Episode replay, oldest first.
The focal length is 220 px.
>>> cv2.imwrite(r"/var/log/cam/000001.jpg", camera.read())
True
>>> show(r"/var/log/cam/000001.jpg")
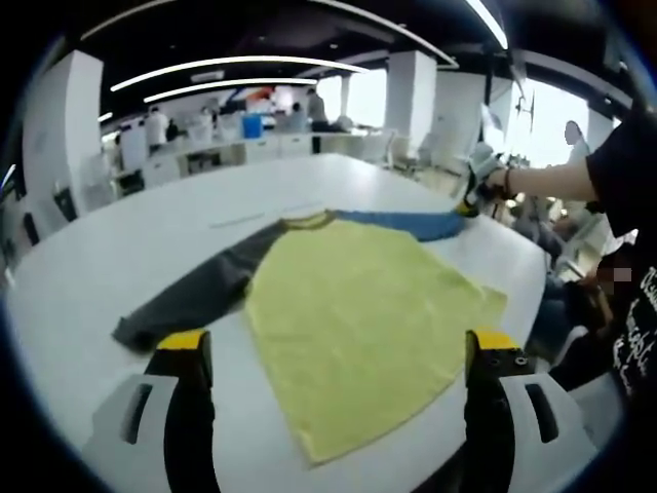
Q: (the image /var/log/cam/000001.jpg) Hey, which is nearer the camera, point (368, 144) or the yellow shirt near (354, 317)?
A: yellow shirt near (354, 317)
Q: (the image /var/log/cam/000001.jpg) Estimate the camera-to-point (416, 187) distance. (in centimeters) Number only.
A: 76.6
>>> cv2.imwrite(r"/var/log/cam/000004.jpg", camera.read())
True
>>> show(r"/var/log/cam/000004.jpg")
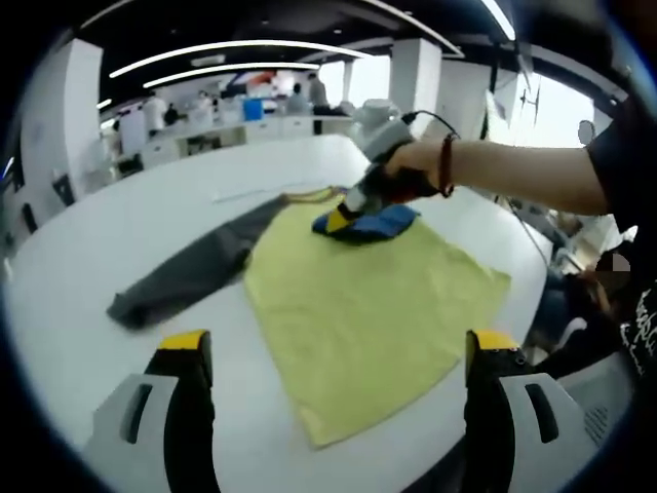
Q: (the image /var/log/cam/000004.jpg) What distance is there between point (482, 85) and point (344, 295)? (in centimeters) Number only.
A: 513.5
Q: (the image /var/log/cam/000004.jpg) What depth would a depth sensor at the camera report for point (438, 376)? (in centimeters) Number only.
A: 17.4
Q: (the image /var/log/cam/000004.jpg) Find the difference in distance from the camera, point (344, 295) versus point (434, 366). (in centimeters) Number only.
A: 7.5
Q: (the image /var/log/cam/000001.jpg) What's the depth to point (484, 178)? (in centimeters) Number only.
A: 38.7
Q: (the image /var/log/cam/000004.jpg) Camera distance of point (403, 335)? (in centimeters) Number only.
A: 21.6
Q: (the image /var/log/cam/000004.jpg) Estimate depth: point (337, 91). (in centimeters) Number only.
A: 489.8
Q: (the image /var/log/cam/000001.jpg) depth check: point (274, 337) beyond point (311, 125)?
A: no
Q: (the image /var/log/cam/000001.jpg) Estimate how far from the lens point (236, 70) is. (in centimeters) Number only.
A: 408.2
